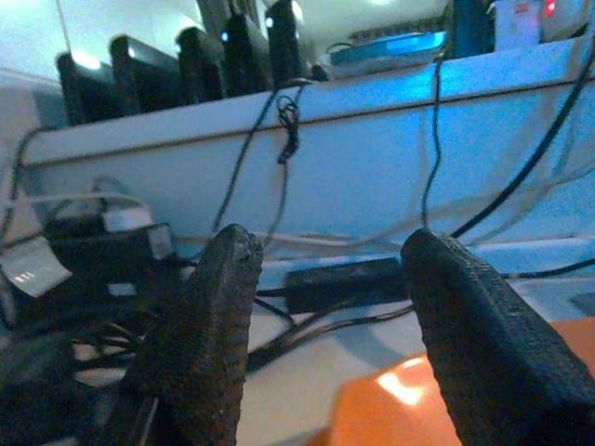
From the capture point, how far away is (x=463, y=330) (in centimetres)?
6.8

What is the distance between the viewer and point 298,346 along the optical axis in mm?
329

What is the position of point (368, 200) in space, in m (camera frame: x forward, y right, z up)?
(0.418, 0.076, 0.027)

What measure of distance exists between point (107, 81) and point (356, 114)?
363 mm

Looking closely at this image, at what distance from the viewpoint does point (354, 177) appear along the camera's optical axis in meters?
0.416

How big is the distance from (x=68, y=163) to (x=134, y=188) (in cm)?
9.6

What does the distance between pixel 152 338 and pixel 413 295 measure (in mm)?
64

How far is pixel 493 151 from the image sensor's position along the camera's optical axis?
383mm

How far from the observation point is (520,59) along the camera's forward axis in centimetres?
35.2

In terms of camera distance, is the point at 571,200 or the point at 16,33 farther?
the point at 16,33

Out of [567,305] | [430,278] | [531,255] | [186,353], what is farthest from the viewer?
[531,255]

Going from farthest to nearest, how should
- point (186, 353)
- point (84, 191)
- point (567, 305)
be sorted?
point (84, 191), point (567, 305), point (186, 353)

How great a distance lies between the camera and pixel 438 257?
0.084m

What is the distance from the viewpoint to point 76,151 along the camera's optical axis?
1.543 ft

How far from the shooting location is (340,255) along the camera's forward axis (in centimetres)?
43.1

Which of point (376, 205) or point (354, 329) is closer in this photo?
point (354, 329)

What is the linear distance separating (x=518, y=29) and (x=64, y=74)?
1.849ft

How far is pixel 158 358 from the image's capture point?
62mm

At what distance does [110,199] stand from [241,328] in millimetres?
468

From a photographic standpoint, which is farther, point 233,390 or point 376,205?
point 376,205

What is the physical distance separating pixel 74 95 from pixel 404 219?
0.462 metres

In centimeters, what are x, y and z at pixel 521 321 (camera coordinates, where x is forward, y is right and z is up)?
(6.3, 3.7, -1.6)

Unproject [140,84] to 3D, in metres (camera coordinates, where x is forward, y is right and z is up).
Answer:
(0.490, -0.208, 0.184)
